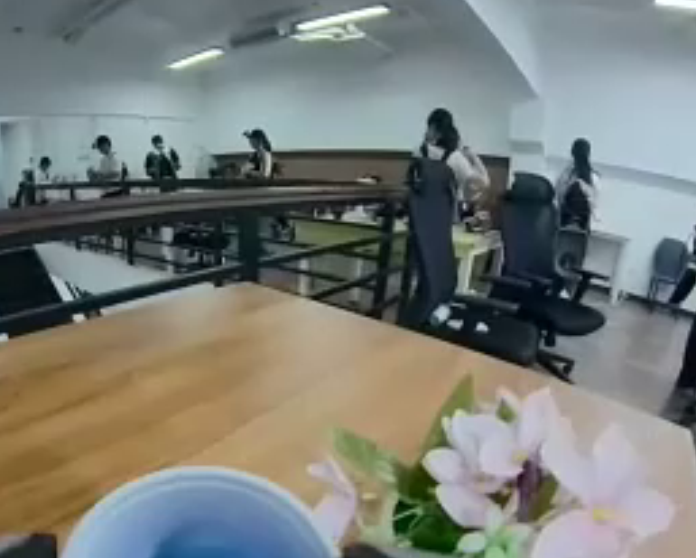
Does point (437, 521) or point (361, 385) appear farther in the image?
point (361, 385)

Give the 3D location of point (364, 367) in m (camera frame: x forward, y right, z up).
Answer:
(0.691, 0.030, -0.143)

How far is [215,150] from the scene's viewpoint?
6.166 m

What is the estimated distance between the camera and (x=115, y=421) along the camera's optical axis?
0.420m

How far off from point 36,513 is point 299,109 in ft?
20.776

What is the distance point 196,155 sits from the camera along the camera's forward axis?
5960 mm

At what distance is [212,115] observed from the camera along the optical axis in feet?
20.404

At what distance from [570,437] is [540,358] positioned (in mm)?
2632

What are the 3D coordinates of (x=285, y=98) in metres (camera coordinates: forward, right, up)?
(6.012, -0.789, 2.665)

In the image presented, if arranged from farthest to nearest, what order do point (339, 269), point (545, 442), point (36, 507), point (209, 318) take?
point (339, 269) → point (209, 318) → point (36, 507) → point (545, 442)

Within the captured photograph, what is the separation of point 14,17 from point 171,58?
2.473m

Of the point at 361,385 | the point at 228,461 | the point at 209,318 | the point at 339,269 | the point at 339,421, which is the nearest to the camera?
the point at 228,461

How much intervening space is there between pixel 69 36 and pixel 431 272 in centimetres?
574.9

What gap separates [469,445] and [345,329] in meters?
0.617

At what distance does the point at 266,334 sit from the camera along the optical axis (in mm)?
768

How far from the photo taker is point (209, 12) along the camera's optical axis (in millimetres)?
4951

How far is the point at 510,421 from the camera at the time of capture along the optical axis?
262 millimetres

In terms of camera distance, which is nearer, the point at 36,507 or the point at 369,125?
the point at 36,507

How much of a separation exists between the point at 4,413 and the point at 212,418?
282 millimetres

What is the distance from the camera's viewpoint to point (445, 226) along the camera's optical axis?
2.063 m

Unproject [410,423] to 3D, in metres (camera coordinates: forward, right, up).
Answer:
(0.539, 0.087, -0.184)

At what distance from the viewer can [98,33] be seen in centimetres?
489.2

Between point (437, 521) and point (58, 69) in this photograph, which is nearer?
point (437, 521)
